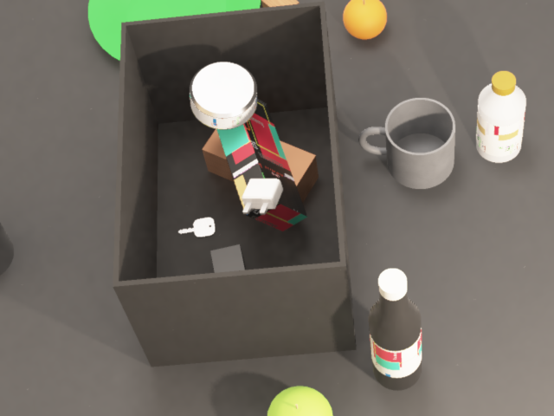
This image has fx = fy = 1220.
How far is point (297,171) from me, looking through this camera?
1.60 m
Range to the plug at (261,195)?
1.47 m
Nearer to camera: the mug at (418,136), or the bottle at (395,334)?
the bottle
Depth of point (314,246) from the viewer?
1.60 m
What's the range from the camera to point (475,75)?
1.72 m
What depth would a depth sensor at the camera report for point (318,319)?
1.44 m
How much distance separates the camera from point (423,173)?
1.60 m
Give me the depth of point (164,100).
1.69 m
